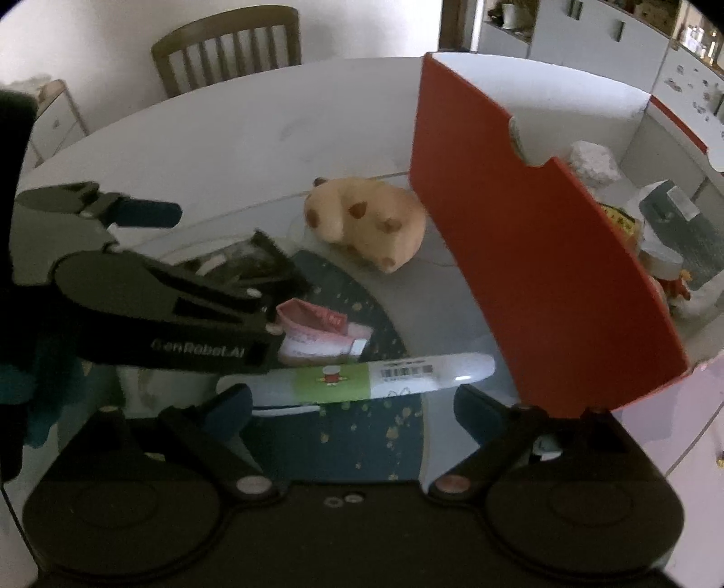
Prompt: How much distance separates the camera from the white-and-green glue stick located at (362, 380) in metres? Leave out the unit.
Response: 0.158

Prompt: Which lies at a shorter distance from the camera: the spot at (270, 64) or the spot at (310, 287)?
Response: spot at (310, 287)

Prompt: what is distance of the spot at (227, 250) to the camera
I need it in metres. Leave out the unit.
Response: 0.179

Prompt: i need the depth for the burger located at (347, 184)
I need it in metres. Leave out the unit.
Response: Can't see any burger

